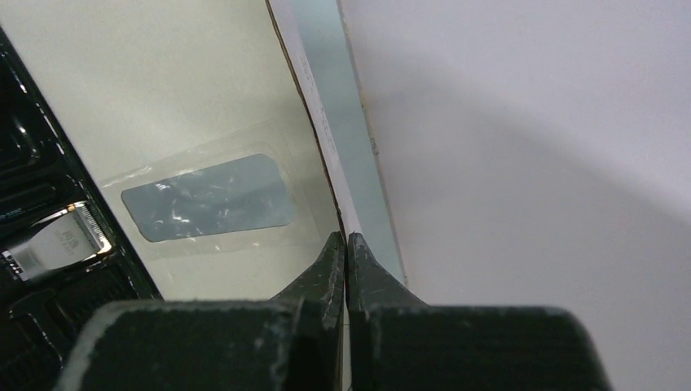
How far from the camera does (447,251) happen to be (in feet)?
2.082

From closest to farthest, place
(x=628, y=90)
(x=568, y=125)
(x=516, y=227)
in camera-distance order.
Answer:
(x=628, y=90), (x=568, y=125), (x=516, y=227)

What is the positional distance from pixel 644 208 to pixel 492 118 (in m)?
0.223

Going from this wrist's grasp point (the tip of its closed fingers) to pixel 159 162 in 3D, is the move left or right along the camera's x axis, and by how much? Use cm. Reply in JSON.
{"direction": "left", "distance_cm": 13.4}

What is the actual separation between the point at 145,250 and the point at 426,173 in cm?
44.5

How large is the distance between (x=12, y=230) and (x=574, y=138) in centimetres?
58.6

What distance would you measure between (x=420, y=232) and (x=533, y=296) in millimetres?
211

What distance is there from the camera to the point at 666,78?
1.283ft

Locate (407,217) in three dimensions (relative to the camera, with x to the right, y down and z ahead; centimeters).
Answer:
(11.1, 3.9, 66.1)

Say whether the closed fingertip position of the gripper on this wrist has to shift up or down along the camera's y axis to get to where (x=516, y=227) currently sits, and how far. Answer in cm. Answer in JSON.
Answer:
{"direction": "down", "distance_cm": 3.1}

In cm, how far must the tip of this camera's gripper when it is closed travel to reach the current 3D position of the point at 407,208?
51.7

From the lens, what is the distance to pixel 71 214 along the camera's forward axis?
0.265 metres

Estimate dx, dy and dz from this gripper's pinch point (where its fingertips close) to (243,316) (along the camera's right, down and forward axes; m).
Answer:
(-0.010, -0.006, -0.116)

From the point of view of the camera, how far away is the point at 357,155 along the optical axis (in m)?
0.598

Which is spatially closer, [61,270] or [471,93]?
[61,270]

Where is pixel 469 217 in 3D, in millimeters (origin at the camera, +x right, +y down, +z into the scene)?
(204, 35, 588)

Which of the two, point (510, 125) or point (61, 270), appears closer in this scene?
point (61, 270)

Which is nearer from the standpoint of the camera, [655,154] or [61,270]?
[61,270]

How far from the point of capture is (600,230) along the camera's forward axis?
0.480 m

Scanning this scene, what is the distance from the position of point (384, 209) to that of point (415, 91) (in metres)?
0.217

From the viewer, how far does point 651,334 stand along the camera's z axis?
0.487m

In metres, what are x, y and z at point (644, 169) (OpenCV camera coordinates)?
(0.367, -0.034, 0.429)

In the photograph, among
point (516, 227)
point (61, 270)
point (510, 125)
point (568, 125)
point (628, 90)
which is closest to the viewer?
point (61, 270)

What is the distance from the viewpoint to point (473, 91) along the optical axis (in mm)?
517

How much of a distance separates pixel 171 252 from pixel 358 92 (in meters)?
0.435

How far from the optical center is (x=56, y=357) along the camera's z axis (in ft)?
0.836

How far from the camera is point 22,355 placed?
9.52 inches
